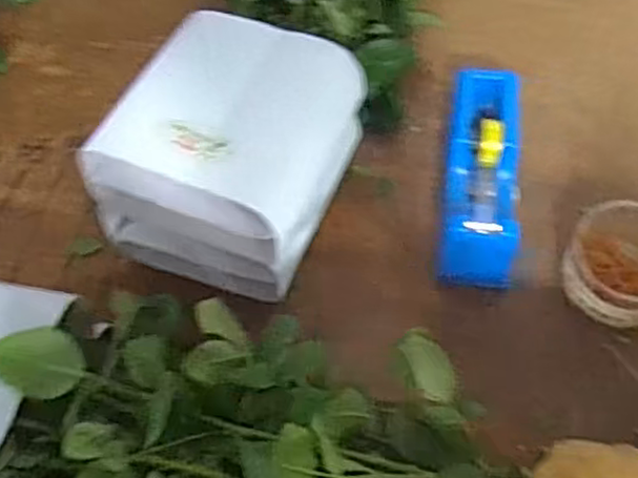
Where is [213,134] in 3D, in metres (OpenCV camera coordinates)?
(-0.089, -0.089, 0.618)

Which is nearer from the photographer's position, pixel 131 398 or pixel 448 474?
pixel 448 474

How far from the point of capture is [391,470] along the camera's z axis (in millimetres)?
466

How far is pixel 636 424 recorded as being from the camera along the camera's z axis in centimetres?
65.5

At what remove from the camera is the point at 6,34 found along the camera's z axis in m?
0.879

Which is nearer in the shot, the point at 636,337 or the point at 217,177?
the point at 217,177

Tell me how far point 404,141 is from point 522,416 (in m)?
0.303

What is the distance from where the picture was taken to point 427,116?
809 millimetres

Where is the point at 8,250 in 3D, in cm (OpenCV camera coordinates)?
(-32.0, 1.2, 74.9)

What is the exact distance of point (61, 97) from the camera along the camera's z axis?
82.9 cm

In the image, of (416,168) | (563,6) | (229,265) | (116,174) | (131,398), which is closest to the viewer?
(131,398)

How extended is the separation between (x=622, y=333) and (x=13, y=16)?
0.780m

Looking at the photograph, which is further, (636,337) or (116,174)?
(636,337)

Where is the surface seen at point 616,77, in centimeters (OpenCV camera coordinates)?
(33.1, -18.1, 82.1)

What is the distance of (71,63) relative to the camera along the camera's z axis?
2.798 feet

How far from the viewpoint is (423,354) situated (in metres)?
0.518

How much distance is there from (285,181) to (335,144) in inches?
3.77

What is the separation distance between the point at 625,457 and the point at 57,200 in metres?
0.614

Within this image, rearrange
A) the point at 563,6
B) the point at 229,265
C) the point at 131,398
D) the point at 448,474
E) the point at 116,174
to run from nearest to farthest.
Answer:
the point at 448,474, the point at 131,398, the point at 116,174, the point at 229,265, the point at 563,6

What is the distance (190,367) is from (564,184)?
433 mm

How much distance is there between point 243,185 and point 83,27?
0.402m

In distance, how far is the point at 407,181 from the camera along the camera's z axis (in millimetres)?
768

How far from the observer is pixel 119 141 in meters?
0.598
